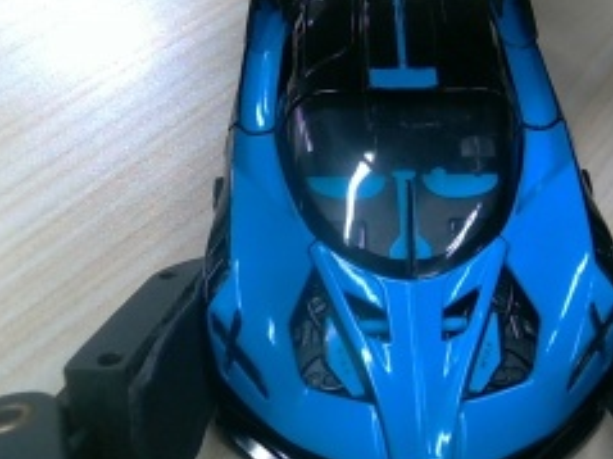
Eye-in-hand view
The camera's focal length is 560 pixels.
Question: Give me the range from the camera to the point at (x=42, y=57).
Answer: Close to 15.8 centimetres.

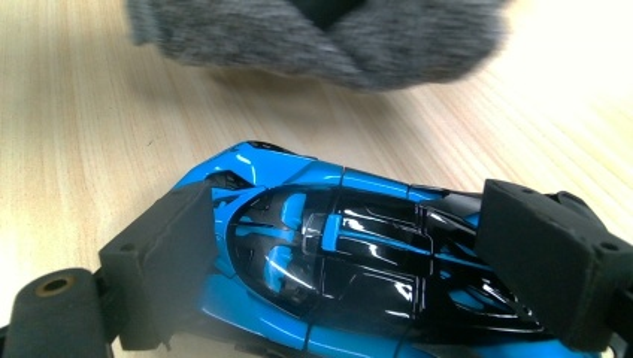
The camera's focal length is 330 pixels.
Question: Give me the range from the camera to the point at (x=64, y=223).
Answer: Close to 12.5 centimetres.

